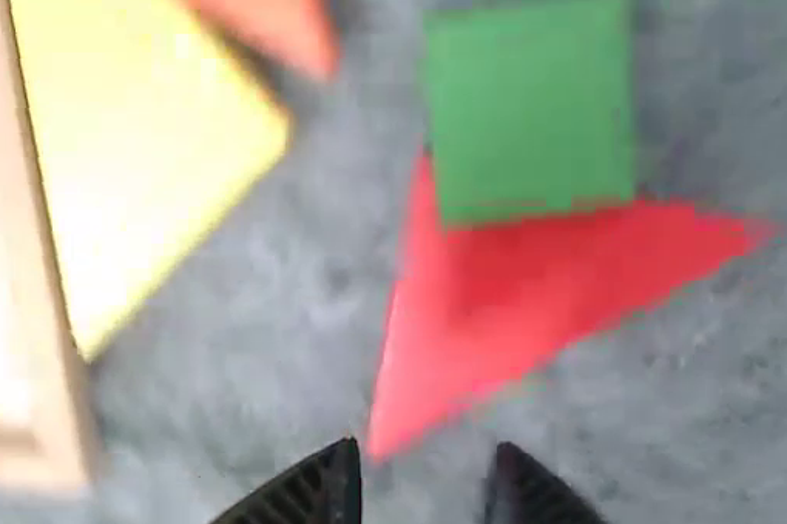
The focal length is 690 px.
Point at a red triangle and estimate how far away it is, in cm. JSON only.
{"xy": [488, 299], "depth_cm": 15.3}
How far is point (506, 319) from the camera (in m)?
0.15
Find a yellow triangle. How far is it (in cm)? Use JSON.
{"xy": [156, 130], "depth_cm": 14.0}
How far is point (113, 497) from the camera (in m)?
0.18
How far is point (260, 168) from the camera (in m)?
0.14
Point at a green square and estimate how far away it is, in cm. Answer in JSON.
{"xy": [526, 76], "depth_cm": 12.9}
